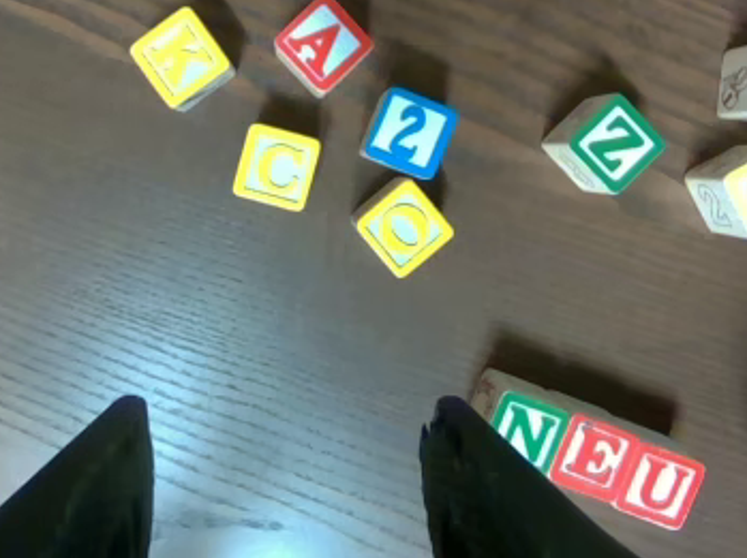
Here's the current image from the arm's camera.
how far to the yellow-faced cube near (401,223) from the fingertips
Give it in centimetres. Format: JSON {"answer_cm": 19.2}
Is the green-edged cube near (602,144) inside 40 cm of the manipulator's finger tips? Format: JSON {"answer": true}
